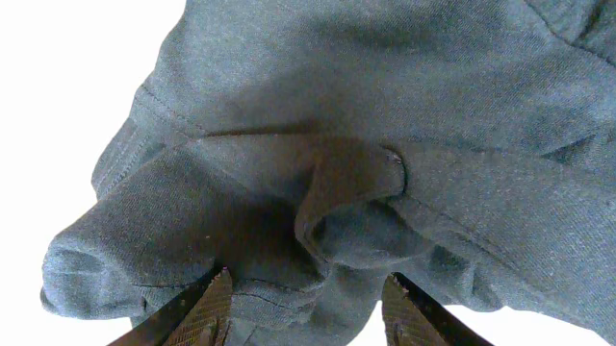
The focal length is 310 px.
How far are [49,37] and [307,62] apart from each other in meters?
0.158

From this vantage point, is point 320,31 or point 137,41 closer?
point 320,31

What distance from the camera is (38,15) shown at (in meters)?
0.174

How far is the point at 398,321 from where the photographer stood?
0.081 m

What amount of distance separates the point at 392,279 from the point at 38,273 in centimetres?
23.7

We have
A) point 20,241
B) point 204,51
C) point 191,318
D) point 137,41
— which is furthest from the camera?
point 20,241

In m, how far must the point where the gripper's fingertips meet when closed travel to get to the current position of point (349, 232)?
0.024

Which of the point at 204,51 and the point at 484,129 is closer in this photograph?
the point at 484,129

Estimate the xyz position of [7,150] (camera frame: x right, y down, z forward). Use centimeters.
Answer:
(-19.1, -1.5, 19.5)

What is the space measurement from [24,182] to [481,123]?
0.256 m

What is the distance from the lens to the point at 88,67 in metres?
0.171

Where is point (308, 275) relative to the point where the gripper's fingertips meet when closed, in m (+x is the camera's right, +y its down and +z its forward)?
(0.001, 0.005, 0.022)

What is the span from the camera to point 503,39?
4.03 inches

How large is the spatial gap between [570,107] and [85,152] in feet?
0.750

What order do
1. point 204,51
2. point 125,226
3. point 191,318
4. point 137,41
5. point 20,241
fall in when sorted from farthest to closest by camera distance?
point 20,241 > point 137,41 > point 204,51 > point 125,226 > point 191,318

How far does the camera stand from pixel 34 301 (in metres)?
0.210

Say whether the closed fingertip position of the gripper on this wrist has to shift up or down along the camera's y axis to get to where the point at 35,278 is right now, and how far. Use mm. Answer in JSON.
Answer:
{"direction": "down", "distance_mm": 36}

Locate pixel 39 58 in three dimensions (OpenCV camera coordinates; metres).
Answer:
(-0.156, -0.067, 0.179)

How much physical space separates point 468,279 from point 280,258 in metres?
0.070

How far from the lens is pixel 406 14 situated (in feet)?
0.344

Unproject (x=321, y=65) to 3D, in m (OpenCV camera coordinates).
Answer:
(0.005, -0.042, 0.123)

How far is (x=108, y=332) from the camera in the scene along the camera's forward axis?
0.198 meters

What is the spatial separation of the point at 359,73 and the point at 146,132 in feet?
0.329

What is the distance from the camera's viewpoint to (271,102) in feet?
0.429

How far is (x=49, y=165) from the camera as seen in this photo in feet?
0.619

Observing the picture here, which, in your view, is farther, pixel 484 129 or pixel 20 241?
pixel 20 241

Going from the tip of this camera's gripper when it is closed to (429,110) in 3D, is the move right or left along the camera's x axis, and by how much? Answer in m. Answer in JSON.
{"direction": "right", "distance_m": 0.043}
